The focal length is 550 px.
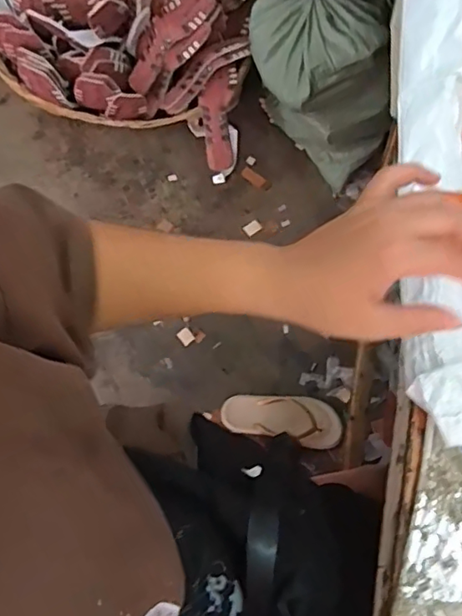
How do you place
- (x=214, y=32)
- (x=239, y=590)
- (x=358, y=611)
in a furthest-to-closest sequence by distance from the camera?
(x=214, y=32) → (x=358, y=611) → (x=239, y=590)

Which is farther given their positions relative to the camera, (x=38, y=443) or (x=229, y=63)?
(x=229, y=63)

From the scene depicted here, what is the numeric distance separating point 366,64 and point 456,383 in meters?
0.791

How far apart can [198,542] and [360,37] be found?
3.021ft

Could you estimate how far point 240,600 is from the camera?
1.383ft

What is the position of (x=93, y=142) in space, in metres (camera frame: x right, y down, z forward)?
(-0.318, -0.388, 1.421)

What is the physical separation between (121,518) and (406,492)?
9.90 inches

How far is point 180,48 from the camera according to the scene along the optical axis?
46.64 inches

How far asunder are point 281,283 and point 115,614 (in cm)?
20.7

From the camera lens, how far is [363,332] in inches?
13.73

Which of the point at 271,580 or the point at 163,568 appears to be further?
the point at 271,580

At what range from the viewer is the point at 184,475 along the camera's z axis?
0.468 meters

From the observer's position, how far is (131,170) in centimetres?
141.4

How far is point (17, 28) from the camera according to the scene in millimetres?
1164

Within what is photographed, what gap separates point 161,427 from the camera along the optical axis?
53.6cm

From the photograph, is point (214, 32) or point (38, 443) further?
point (214, 32)

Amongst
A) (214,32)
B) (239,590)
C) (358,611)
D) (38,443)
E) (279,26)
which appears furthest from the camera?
(214,32)

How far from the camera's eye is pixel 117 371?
4.129ft

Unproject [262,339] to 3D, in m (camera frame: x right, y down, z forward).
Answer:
(0.073, 0.073, 1.186)

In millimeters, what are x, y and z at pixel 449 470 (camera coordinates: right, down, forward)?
(181, 135, 422)

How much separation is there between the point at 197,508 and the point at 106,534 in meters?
0.202

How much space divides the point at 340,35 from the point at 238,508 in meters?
0.895

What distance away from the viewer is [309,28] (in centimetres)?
105.6
